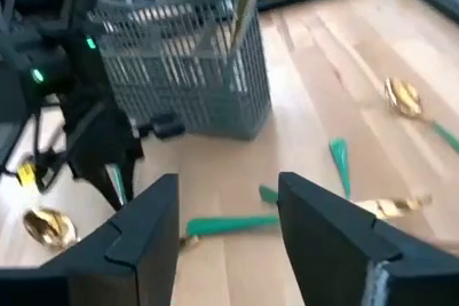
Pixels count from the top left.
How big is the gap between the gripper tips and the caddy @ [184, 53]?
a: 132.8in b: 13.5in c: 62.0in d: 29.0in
b
